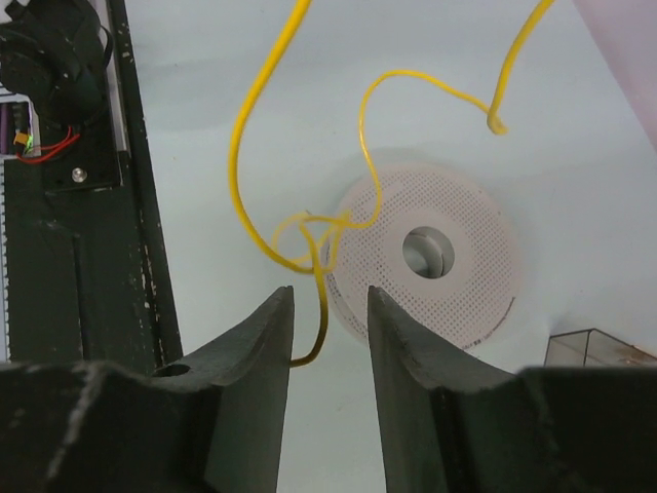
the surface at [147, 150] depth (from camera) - 445 mm.
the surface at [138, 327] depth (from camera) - 382 mm.
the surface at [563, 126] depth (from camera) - 572 mm.
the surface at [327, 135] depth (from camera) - 490 mm.
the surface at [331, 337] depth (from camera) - 415 mm.
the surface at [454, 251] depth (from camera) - 401 mm.
